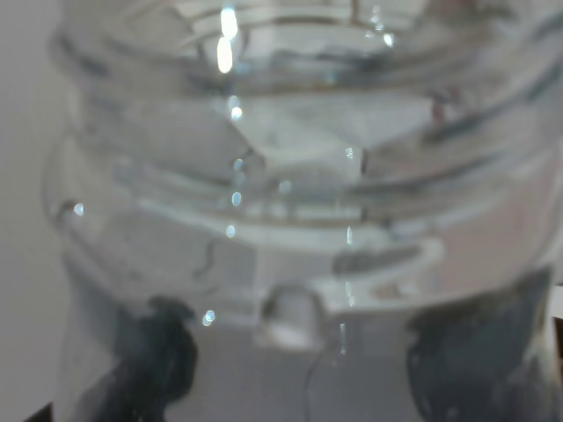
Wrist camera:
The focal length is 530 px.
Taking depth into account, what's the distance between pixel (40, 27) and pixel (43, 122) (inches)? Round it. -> Approximately 2 in.
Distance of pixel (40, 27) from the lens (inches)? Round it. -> It's about 11 in away.
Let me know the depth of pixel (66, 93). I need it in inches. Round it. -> That's 11 in.
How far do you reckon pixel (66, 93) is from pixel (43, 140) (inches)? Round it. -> ~1 in
